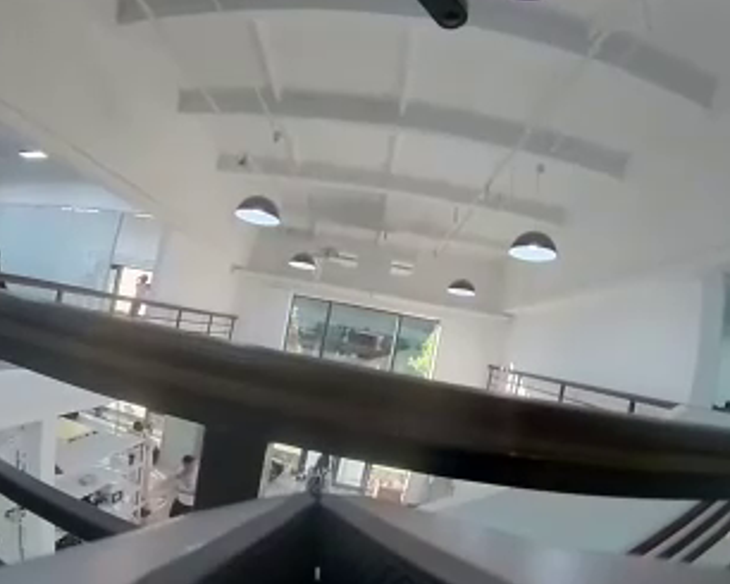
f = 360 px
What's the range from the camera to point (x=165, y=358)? I'd say 25.6 cm.
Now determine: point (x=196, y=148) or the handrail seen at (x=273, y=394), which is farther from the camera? point (x=196, y=148)
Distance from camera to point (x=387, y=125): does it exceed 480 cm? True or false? false
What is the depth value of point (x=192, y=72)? That's 338.0 cm.
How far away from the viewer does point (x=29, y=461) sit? Its depth is about 231.2 cm.
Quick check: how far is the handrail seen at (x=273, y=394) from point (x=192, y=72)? It's about 436.9 cm.
